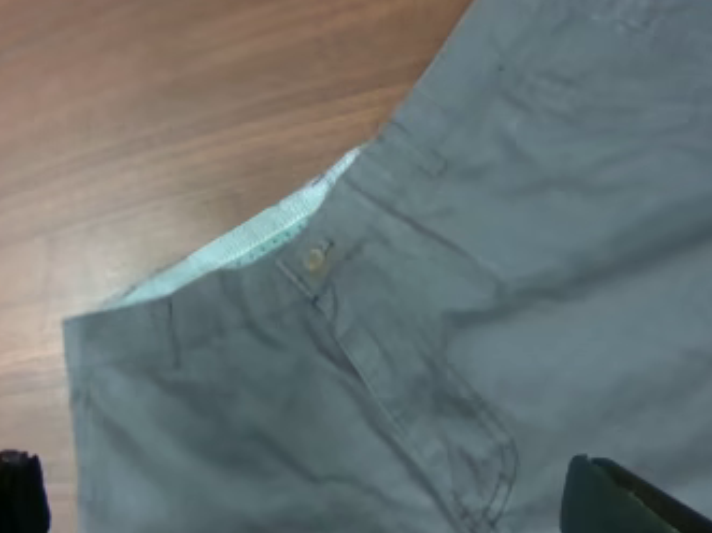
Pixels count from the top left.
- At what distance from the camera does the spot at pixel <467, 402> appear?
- 39.2 centimeters.
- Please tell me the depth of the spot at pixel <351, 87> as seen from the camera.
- 46.0 centimeters.
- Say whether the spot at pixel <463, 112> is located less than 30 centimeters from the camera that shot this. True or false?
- False.
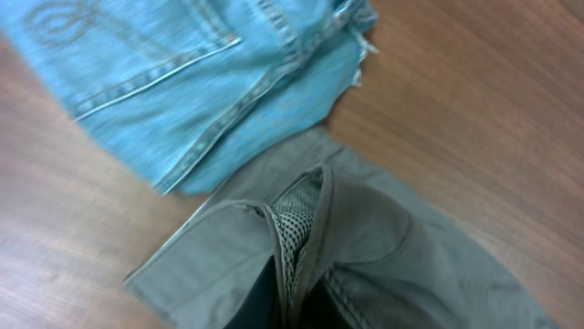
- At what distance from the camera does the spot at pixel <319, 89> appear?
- 24.7 centimeters.
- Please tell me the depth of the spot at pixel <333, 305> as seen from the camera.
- 6.2 centimeters.
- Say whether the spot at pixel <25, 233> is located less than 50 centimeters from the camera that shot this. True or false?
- True.
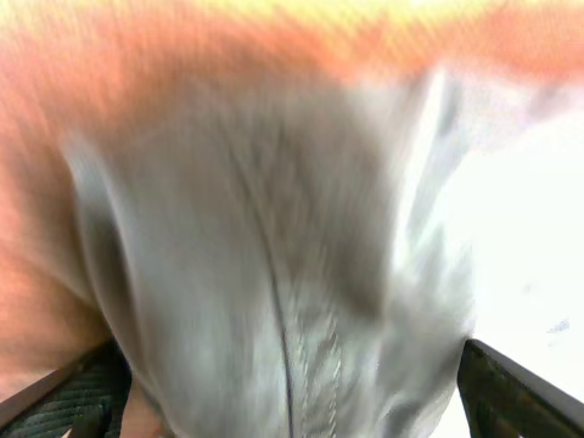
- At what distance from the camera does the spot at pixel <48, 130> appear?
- 7.4 centimeters.
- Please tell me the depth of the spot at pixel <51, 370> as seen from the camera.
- 9.3 centimeters.
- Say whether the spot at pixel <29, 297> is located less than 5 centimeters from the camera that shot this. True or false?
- False.
